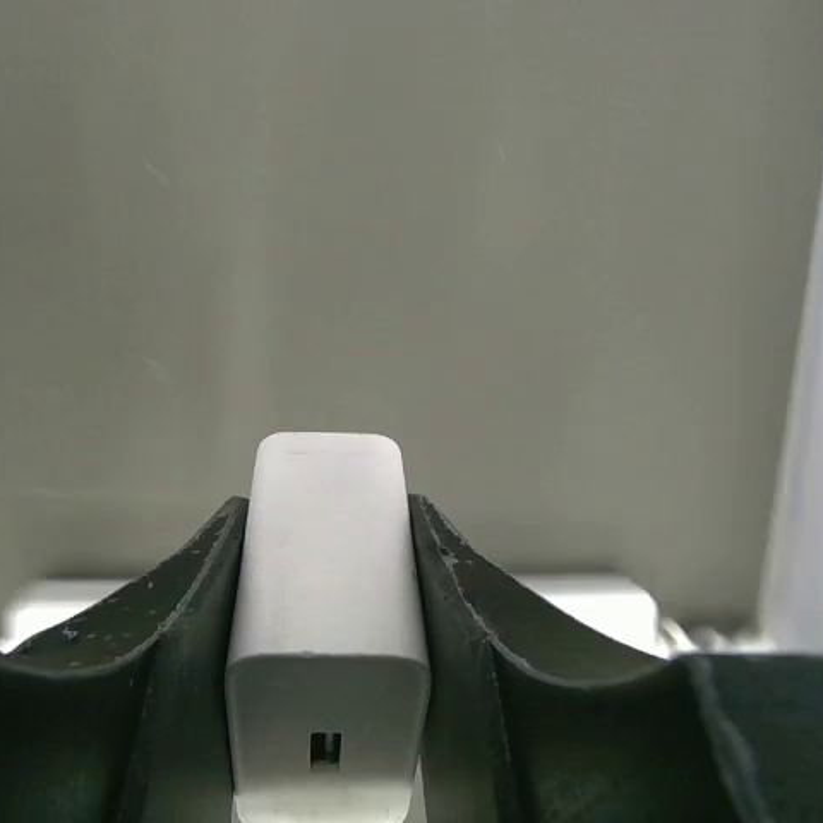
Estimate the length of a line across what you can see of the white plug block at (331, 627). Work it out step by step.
True size ≈ 2.8 cm
Edges: (232, 627), (424, 627)
Size in the image = 424 - 232 = 192 px
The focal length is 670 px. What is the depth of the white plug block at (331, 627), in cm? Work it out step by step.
Depth = focal length × true size / size in the image = 670 × 2.8 / 192 = 9.8 cm
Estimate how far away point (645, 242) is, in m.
0.352
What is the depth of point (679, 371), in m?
0.362
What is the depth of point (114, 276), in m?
0.303
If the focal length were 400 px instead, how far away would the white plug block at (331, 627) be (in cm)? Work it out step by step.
Depth = focal length × true size / size in the image = 400 × 2.8 / 192 = 5.8 cm
